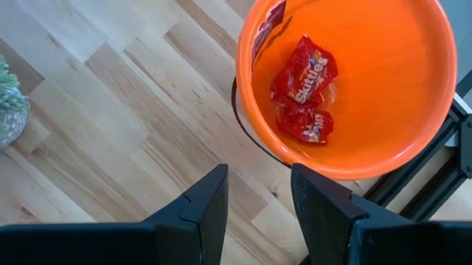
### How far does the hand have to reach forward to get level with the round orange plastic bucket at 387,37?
137 millimetres

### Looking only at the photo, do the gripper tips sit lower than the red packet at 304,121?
yes

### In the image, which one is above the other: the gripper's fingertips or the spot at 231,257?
the gripper's fingertips

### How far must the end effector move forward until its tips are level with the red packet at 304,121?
169 millimetres

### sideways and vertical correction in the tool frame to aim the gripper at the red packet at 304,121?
right by 62 millimetres / down by 30 millimetres

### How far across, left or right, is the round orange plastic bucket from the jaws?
right by 123 millimetres

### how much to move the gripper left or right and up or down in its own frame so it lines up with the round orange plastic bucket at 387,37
right by 123 millimetres / up by 61 millimetres

